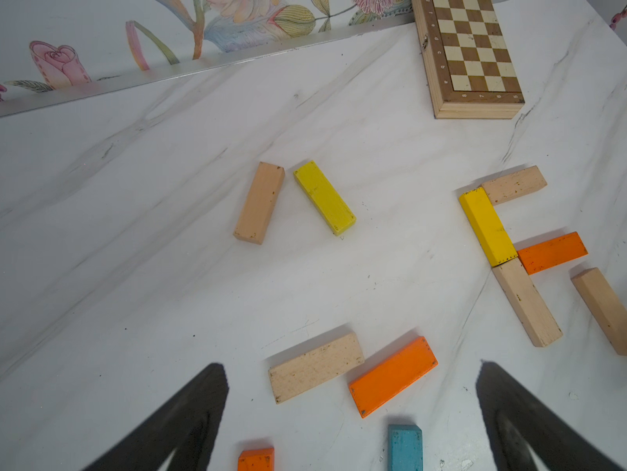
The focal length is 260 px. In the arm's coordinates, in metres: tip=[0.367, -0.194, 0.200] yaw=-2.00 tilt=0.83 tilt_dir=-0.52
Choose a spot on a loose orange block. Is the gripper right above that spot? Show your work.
Loose orange block: at (392, 375)
Spot straight below the gripper: (336, 350)
Gap right in the image ~ 0.056 m
Gap up in the image ~ -0.021 m
Image right, in the arm's axes = (cos(yaw), sin(yaw)) = (cos(-2.00), sin(-2.00)) = (-0.416, -0.909)
Image up, in the arm's axes = (-sin(yaw), cos(yaw)) = (0.909, -0.416)
Move = gap right * image right + gap up * image up = 0.056 * (-0.416, -0.909) + (-0.021) * (0.909, -0.416) = (-0.042, -0.042) m
Goal = tip + move = (0.367, -0.194) + (-0.042, -0.042) = (0.325, -0.236) m
Length of the move = sqrt((-0.042)**2 + (-0.042)**2) = 0.059 m
Lined up (within 0.02 m)? 0.059 >= 0.02, so no
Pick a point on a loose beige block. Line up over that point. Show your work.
Loose beige block: at (317, 367)
Spot straight below the gripper: (336, 350)
Gap right in the image ~ -0.018 m
Gap up in the image ~ -0.014 m
Image right, in the arm's axes = (cos(yaw), sin(yaw)) = (cos(-2.00), sin(-2.00)) = (-0.416, -0.909)
Image up, in the arm's axes = (-sin(yaw), cos(yaw)) = (0.909, -0.416)
Move = gap right * image right + gap up * image up = -0.018 * (-0.416, -0.909) + (-0.014) * (0.909, -0.416) = (-0.005, 0.022) m
Goal = tip + move = (0.367, -0.194) + (-0.005, 0.022) = (0.362, -0.172) m
Length of the move = sqrt((-0.005)**2 + 0.022**2) = 0.023 m
Already lined up (within 0.02 m)? 0.023 >= 0.02, so no
